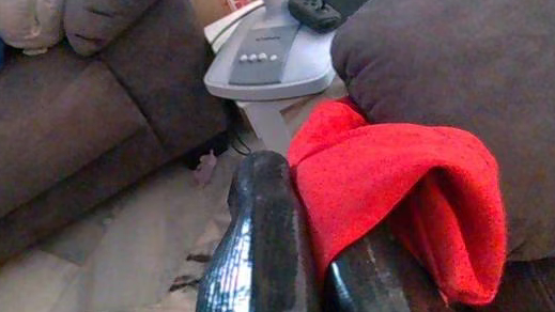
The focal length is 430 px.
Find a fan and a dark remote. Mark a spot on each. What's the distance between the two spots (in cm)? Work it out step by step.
Fan: pixel (273, 58), depth ≈ 71.6 cm
Dark remote: pixel (308, 9), depth ≈ 70.3 cm
Difference across the image ≈ 9.7 cm
Depth difference = 71.6 - 70.3 = 1.3 cm
Distance = sqrt(difference across the image^2 + depth difference^2) = sqrt(9.7^2 + 1.3^2) = 9.8 cm
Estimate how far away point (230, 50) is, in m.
0.798
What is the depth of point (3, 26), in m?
0.924
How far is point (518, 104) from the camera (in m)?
0.295
